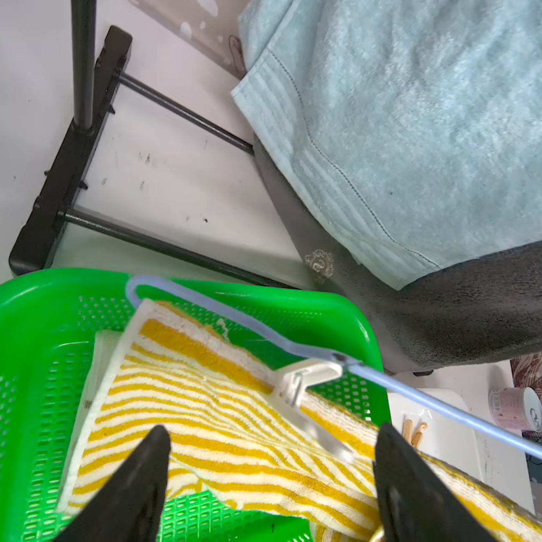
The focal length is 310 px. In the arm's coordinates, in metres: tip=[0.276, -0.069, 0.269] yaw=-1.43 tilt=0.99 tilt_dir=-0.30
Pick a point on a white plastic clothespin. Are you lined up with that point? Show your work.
White plastic clothespin: pixel (301, 380)
Going straight down, the gripper lands at: (152, 415)
Offset right in the image ≈ 0.039 m
Offset up in the image ≈ 0.019 m
Image right, in the arm's axes = (cos(yaw), sin(yaw)) = (cos(-1.43), sin(-1.43)) = (0.140, -0.990)
Image up, in the arm's axes = (-sin(yaw), cos(yaw)) = (0.990, 0.140)
Move = offset right × image right + offset up × image up = 0.039 × (0.140, -0.990) + 0.019 × (0.990, 0.140) = (0.024, -0.036) m
Target = tip + move = (0.276, -0.069) + (0.024, -0.036) = (0.300, -0.105) m
Distance to move = √(0.024² + (-0.036)²) = 0.043 m
Lined up (within 0.02 m)? 0.043 ≥ 0.02, so no
